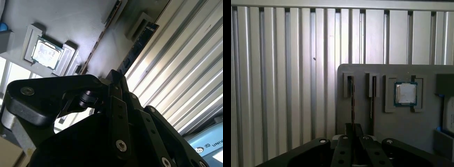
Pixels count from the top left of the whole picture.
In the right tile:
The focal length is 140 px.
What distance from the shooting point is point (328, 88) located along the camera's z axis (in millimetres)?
222

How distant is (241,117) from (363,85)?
0.203 metres

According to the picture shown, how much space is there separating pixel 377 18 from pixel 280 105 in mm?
210

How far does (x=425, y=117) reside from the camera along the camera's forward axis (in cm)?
22.3

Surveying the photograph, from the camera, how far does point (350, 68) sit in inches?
8.43

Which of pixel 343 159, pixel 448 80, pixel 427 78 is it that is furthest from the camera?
pixel 427 78

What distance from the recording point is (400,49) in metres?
0.223

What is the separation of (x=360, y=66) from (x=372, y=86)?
0.037m

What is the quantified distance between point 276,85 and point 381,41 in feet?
0.600

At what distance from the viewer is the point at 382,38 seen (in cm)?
22.2

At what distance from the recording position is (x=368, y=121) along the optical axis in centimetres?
22.0

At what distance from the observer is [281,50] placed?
217 millimetres

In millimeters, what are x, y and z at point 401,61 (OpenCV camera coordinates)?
(96, -39, 224)

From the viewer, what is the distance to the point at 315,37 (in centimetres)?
21.9

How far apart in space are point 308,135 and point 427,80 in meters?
0.213

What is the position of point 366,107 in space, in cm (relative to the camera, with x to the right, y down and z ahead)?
(3.8, 3.5, 21.8)

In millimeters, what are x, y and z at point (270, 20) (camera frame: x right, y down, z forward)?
(-114, -102, 214)

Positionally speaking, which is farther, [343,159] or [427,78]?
[427,78]

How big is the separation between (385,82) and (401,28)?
9.5cm

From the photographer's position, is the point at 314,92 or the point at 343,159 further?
the point at 314,92

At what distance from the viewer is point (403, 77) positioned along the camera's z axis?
21.6 cm

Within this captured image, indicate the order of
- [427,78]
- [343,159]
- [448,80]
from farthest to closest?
[427,78], [448,80], [343,159]

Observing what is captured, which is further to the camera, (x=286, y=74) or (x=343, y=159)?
(x=286, y=74)
